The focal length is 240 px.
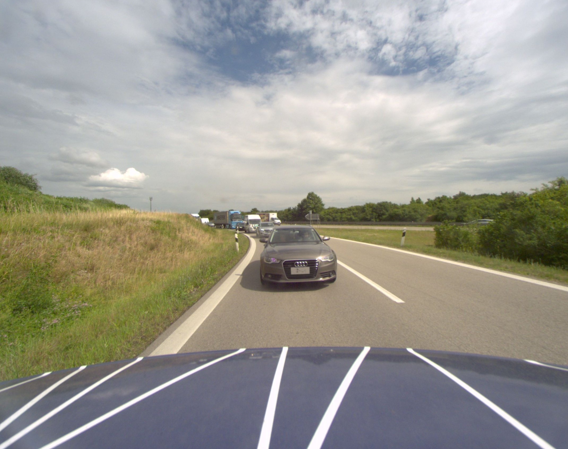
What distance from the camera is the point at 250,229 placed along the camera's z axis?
3358 cm

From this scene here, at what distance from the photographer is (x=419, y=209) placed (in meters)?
63.5

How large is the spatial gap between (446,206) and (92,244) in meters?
69.3

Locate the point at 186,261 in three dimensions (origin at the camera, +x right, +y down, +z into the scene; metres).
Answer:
(-4.94, 1.88, 12.38)

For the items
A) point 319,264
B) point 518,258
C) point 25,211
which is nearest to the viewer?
point 319,264

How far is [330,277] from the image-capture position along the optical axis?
18.9 ft

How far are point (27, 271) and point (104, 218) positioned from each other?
8.07 m

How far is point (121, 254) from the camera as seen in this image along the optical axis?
9.69 m

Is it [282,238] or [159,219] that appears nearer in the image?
[282,238]

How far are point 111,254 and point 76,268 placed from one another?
1854 mm

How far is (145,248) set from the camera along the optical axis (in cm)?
1160

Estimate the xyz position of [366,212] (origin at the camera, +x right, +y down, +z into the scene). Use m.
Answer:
(24.75, -3.62, 72.12)

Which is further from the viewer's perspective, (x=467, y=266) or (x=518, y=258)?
(x=518, y=258)

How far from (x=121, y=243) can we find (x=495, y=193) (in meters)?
85.5

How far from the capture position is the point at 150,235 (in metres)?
13.8

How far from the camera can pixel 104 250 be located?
30.3ft

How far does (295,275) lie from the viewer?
5518 millimetres

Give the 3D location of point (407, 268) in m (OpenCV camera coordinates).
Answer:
(4.13, 1.47, 8.00)

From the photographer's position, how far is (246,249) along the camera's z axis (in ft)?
50.0

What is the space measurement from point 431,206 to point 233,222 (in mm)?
56789

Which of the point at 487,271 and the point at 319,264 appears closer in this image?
the point at 319,264

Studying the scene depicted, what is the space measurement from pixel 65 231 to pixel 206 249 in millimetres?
8401

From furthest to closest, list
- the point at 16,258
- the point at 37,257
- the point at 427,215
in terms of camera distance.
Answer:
the point at 427,215 → the point at 37,257 → the point at 16,258
